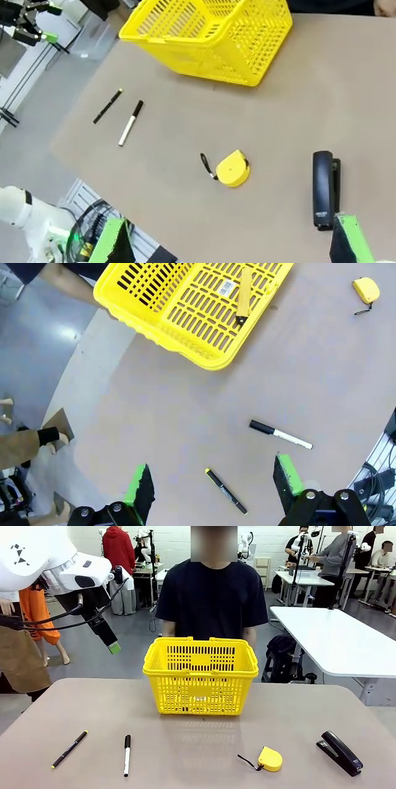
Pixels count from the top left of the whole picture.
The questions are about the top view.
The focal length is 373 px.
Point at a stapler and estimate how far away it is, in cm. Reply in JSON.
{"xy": [324, 186], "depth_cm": 52.6}
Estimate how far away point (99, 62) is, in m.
3.470
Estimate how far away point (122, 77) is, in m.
1.132
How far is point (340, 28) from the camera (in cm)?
74.9
